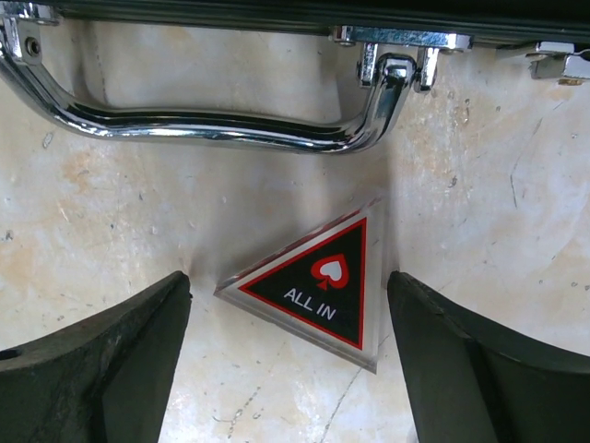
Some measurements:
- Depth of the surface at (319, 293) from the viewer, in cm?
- Roughly 14.8 cm
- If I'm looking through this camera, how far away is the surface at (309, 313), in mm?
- Roughly 150 mm
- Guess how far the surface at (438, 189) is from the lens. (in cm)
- Roughly 14.0 cm
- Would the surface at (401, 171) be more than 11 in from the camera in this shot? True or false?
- False
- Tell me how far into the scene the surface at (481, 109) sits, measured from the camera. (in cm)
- Roughly 13.1 cm
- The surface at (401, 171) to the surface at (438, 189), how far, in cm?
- Roughly 1.5 cm
